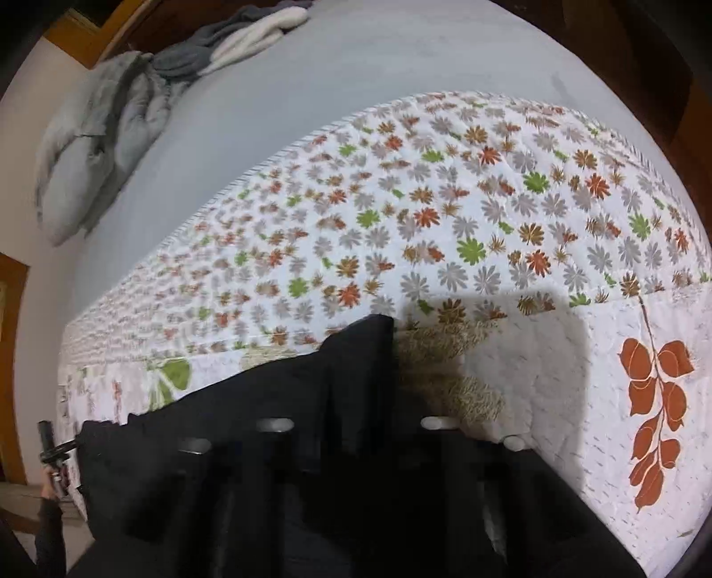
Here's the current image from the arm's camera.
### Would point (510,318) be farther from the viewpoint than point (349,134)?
No

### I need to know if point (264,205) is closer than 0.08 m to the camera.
No

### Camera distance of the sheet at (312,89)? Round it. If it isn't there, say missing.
Roughly 0.23 m

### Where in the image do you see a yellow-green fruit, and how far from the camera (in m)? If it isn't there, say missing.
missing

